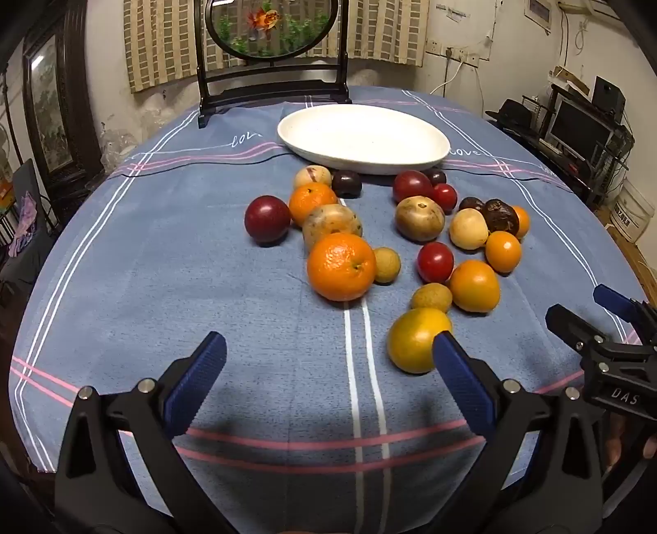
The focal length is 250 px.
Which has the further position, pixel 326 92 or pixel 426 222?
pixel 326 92

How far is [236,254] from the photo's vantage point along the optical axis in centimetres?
20.4

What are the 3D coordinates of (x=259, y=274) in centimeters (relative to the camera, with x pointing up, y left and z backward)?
(-1.1, 5.3, -19.0)

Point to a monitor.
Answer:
(579,127)

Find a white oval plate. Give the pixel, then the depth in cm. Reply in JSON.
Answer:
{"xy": [364, 137], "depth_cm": 36.8}

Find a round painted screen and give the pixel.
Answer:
(270,29)

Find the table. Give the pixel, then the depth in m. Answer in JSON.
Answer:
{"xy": [164, 246], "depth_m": 0.208}

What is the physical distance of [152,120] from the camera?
968mm

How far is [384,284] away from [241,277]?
0.362 ft

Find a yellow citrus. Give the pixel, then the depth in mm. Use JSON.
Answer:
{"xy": [415, 339], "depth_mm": 124}

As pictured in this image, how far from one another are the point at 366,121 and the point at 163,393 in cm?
47.1

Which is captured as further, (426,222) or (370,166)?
(370,166)

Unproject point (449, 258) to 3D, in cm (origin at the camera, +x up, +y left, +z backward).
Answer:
(0.1, -9.1, -17.3)

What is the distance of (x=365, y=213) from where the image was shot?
9.62 inches

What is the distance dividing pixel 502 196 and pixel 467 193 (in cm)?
6.5

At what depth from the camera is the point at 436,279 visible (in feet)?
0.568

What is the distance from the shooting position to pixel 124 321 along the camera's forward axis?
152 mm

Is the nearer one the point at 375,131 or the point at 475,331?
the point at 475,331

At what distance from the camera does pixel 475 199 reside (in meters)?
0.241

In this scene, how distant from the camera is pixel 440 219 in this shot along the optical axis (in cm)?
20.2

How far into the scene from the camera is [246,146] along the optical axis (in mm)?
340

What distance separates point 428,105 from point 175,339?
2.335ft
